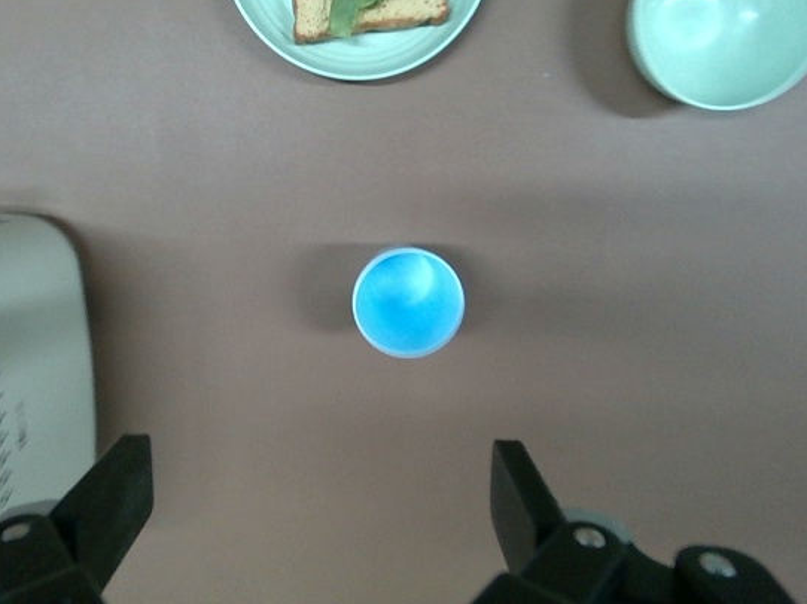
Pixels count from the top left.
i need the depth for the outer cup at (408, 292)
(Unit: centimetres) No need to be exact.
48 centimetres.
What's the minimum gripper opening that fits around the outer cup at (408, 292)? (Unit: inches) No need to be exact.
3 inches.
